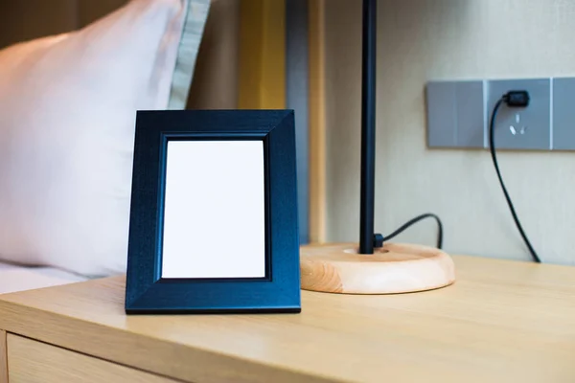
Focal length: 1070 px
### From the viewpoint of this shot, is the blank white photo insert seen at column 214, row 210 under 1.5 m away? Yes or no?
Yes.

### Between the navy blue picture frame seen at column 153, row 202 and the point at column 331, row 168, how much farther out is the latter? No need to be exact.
0.42 m.

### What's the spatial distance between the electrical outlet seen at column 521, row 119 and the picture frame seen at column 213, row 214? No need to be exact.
0.45 m.

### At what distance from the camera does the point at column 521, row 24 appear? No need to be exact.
1.35 m.

